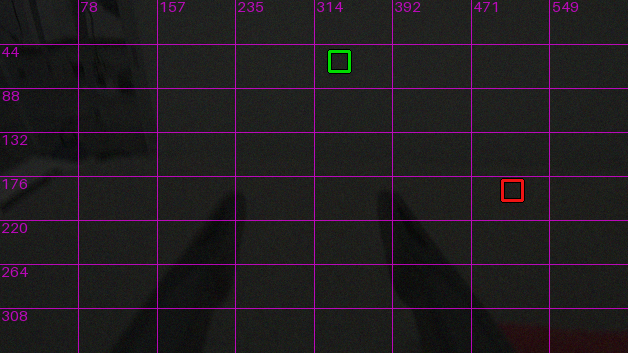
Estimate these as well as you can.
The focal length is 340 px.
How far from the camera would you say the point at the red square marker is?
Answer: 42.9 cm, roughly.
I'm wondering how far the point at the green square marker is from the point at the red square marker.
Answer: Best guess: 36.7 cm.
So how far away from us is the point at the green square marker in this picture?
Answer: The point at the green square marker sits about 63.0 cm away.
